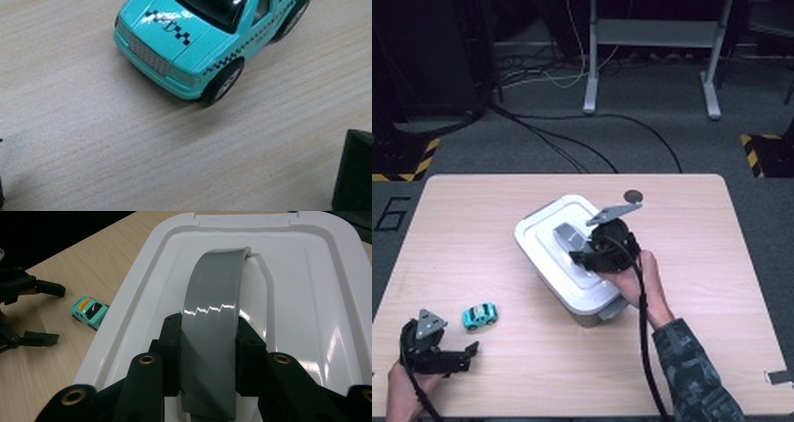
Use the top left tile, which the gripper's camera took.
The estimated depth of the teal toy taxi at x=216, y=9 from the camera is 11cm.
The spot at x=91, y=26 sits 13cm from the camera.
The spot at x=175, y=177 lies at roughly 10cm from the camera.
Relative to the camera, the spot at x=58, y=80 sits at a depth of 11cm.
